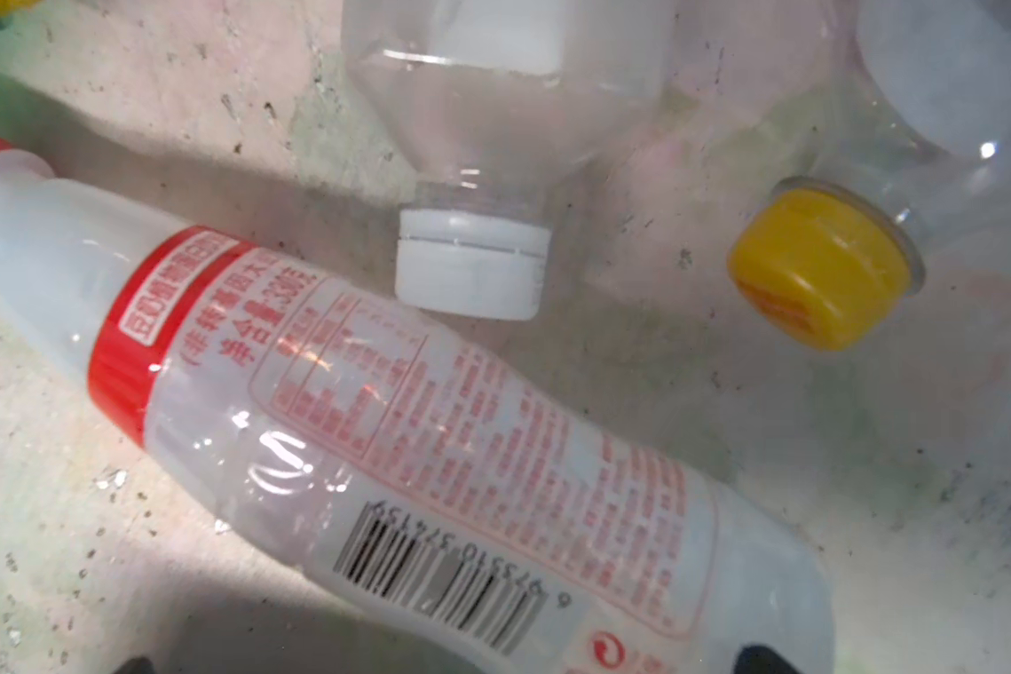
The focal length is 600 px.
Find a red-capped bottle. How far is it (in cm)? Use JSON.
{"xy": [404, 448], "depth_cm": 10.3}
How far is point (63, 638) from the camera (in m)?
0.163
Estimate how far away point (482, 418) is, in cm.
10.8
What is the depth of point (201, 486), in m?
0.114
